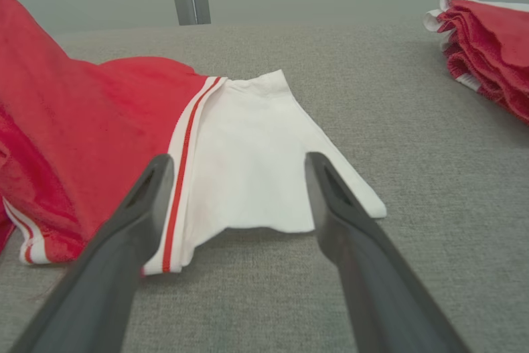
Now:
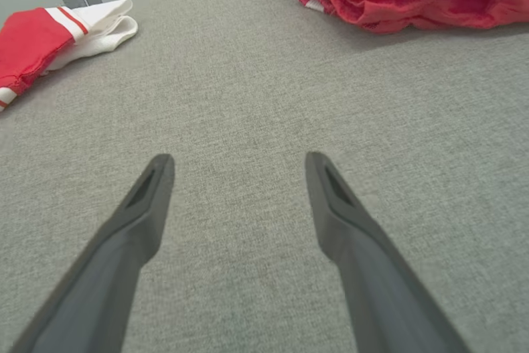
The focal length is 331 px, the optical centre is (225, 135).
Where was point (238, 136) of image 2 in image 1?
[392, 209]
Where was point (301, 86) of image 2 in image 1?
[459, 171]
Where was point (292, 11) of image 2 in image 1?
[440, 82]
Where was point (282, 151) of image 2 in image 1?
[442, 239]
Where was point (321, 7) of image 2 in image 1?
[475, 86]
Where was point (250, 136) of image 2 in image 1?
[405, 212]
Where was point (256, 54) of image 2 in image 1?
[405, 121]
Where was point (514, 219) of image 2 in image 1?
out of view
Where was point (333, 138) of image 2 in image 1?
[498, 240]
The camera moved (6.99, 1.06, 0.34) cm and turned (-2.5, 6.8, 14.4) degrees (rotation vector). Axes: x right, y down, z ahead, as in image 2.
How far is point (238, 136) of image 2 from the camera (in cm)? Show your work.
Same point in image 1: (392, 209)
Lens distortion: small
With the camera's turn undone = (392, 209) rotated by (2.5, -6.8, -14.4) degrees = (355, 154)
Disparity in x = 355 - 238 = 117 px
Pixels from centre = 355 - 225 = 130 px
Depth = (focal length · move right - pixels from centre · move ahead) / disparity = (331 · 6.99 - 130 · 0.34) / 117 = (2313.69 - 44.2) / 117 = 2269.49 / 117 = 19.4 cm
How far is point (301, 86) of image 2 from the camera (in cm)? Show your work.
Same point in image 1: (459, 171)
Lens distortion: small
With the camera's turn undone = (459, 171) rotated by (2.5, -6.8, -14.4) degrees = (404, 104)
Disparity in x = 404 - 301 = 103 px
Pixels from centre = 404 - 225 = 179 px
Depth = (focal length · move right - pixels from centre · move ahead) / disparity = (331 · 6.99 - 179 · 0.34) / 103 = (2313.69 - 60.86) / 103 = 2252.83 / 103 = 21.9 cm
